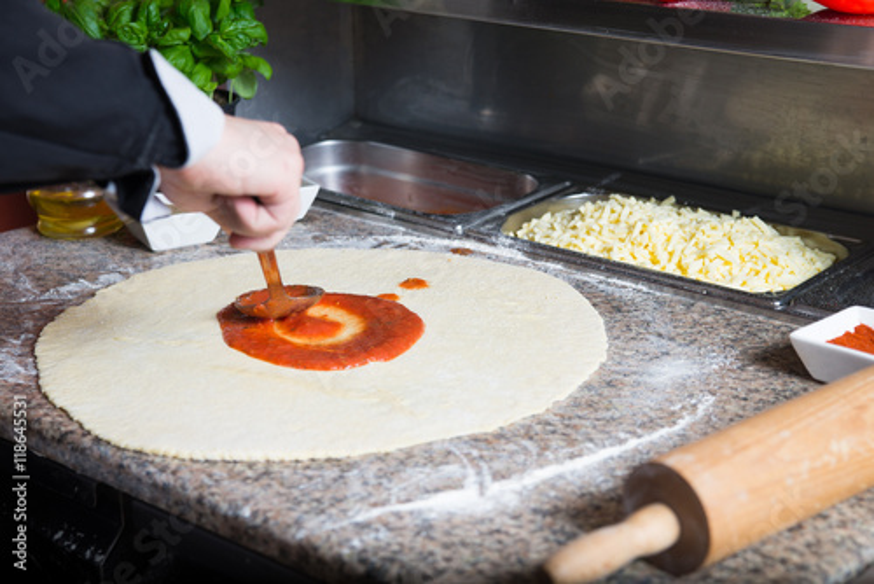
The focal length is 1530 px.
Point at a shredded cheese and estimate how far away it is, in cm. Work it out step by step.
Position in the image: (684, 243)
Edge pixels: (527, 222), (831, 264)
Span in the image = √((831 - 527)² + (264 - 222)²) = 307 px
True span ≈ 26.2 cm
Distance = focal length · true span / span in the image = 1530 · 26.2 / 307 = 130.6 cm
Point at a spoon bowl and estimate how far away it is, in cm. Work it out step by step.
Position in the image: (277, 294)
Edge pixels: (236, 298), (324, 292)
Span in the image = √((324 - 236)² + (298 - 292)²) = 88 px
True span ≈ 6.7 cm
Distance = focal length · true span / span in the image = 1530 · 6.7 / 88 = 116.5 cm
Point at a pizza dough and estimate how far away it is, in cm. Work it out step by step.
Position in the image: (289, 411)
Edge pixels: (42, 375), (603, 343)
Span in the image = √((603 - 42)² + (375 - 343)²) = 562 px
True span ≈ 40.4 cm
Distance = focal length · true span / span in the image = 1530 · 40.4 / 562 = 110.0 cm
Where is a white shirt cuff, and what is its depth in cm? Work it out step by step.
Position in the image: (191, 109)
Edge pixels: (152, 49), (210, 149)
Span in the image = √((210 - 152)² + (149 - 49)²) = 116 px
True span ≈ 7.5 cm
Distance = focal length · true span / span in the image = 1530 · 7.5 / 116 = 98.9 cm
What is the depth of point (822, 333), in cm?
109.6
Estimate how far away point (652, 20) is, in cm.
120.0
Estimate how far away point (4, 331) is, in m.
1.168
